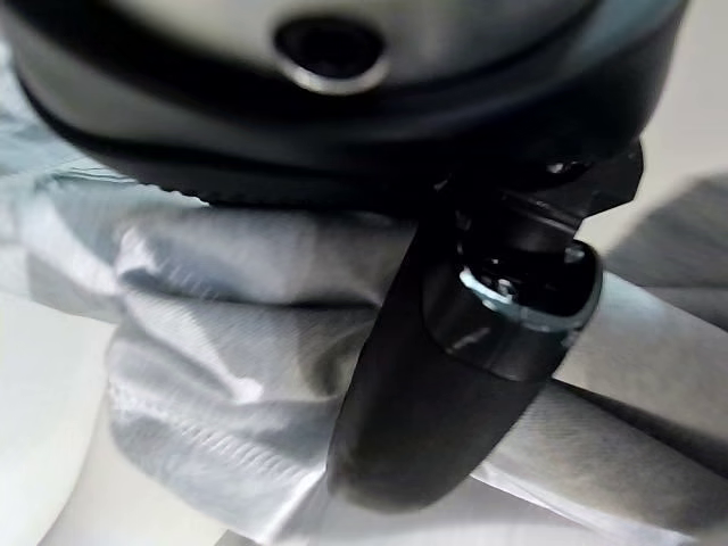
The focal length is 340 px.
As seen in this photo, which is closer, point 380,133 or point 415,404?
point 380,133

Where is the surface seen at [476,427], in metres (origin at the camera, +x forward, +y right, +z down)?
(0.077, 0.021, 0.031)

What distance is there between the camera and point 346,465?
9.3cm

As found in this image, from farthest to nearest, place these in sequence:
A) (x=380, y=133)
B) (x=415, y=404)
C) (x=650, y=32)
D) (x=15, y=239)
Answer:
(x=15, y=239) > (x=415, y=404) > (x=380, y=133) > (x=650, y=32)

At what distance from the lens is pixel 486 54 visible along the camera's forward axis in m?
0.045

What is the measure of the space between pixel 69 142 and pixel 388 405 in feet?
0.277

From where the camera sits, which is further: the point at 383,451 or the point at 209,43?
the point at 383,451

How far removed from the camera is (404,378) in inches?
3.00

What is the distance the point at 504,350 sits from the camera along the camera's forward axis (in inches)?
2.53

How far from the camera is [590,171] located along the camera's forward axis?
0.205 ft

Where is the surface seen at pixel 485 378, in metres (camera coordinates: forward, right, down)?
(0.069, 0.021, 0.018)

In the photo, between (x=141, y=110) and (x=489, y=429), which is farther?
(x=489, y=429)

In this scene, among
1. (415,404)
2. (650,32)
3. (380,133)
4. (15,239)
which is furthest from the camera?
(15,239)

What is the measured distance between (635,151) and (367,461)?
9.3cm

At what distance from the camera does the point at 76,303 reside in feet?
0.400

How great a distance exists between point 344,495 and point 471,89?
100mm

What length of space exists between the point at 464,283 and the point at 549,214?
2.1 centimetres

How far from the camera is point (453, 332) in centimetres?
6.6

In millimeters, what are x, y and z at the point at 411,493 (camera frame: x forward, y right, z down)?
(89, 8, 53)

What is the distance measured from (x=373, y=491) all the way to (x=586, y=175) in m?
0.088

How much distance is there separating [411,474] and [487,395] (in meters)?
0.032

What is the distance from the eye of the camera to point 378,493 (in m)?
0.090

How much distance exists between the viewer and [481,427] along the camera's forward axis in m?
0.077
